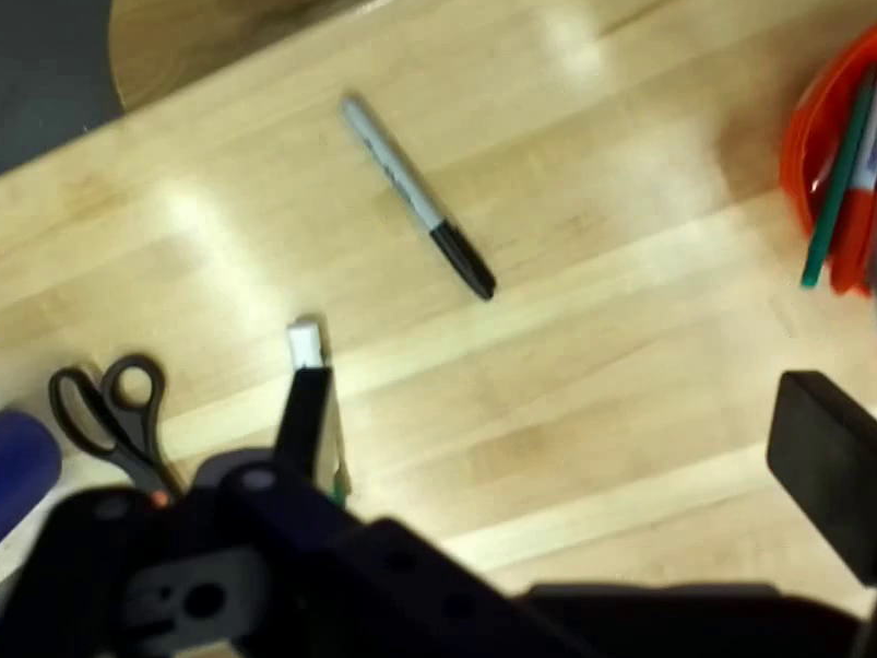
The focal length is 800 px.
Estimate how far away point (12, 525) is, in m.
0.46
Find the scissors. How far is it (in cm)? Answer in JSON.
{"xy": [127, 419], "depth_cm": 49.3}
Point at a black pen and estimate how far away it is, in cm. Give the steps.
Location: (447, 236)
Edges: (344, 98), (492, 295)
Apparent size = sqrt((492 - 344)^2 + (295 - 98)^2) = 246 px
Physical size: about 13.4 cm
Depth = focal length * physical size / apparent size = 800 * 13.4 / 246 = 43.6 cm
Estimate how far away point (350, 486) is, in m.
0.49
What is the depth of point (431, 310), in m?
0.46
